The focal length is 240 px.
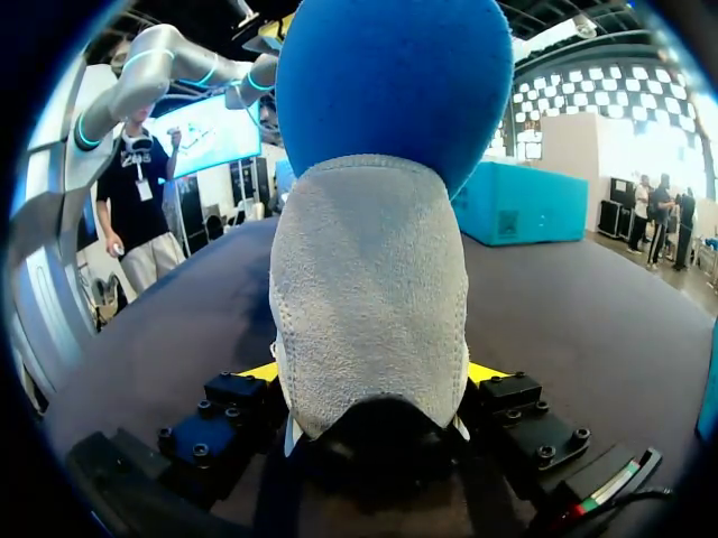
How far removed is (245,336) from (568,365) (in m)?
0.267

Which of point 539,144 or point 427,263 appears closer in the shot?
point 427,263

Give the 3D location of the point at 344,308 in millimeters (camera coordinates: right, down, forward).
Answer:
(-9, 10, 70)

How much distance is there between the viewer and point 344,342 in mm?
69

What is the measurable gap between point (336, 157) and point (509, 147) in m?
6.684

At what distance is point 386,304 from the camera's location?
7.0cm

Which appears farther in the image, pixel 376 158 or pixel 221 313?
pixel 221 313

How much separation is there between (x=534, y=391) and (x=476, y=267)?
244 mm

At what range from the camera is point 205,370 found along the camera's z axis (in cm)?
14.3

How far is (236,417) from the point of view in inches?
2.31

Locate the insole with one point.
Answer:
[394, 77]

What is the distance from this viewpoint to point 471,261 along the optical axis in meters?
0.310

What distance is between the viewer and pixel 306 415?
0.069 m

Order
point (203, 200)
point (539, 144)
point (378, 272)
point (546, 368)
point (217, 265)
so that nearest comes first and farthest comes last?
point (378, 272) < point (546, 368) < point (217, 265) < point (203, 200) < point (539, 144)

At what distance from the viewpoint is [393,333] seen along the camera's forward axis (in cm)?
6.9

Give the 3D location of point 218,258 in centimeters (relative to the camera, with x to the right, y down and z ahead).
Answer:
(-33.0, -3.6, 42.0)

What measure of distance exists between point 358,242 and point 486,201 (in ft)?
1.153

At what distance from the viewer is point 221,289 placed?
0.279m
